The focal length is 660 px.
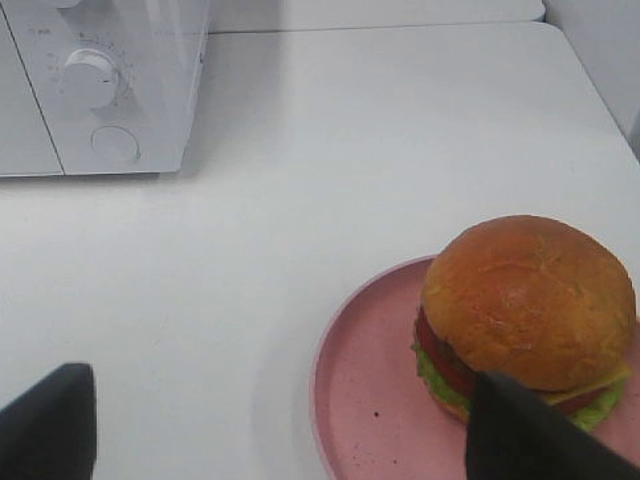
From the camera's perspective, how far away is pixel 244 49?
0.664 metres

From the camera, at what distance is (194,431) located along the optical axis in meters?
0.379

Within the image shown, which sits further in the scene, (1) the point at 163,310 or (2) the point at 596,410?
(1) the point at 163,310

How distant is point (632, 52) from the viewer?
0.558m

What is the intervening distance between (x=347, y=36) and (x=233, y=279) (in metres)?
0.334

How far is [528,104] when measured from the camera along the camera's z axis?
23.44 inches

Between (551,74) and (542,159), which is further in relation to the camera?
(551,74)

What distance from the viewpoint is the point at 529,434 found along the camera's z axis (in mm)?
100

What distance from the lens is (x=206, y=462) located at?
36.6 cm

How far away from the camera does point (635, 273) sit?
18.06 inches

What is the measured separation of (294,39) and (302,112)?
0.125 m

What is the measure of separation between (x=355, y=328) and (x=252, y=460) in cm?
10.4

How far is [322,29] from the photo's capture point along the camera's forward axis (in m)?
0.690

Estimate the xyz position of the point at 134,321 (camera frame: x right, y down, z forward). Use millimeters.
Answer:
(-122, 54, 433)

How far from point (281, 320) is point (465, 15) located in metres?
0.431

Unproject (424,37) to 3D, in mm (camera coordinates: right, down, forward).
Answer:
(104, -203, 674)

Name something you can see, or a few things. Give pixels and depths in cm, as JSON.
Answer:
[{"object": "burger", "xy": [529, 317], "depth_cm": 32.0}, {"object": "pink round plate", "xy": [380, 439], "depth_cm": 37.4}]

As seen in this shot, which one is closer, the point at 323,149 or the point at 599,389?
the point at 599,389
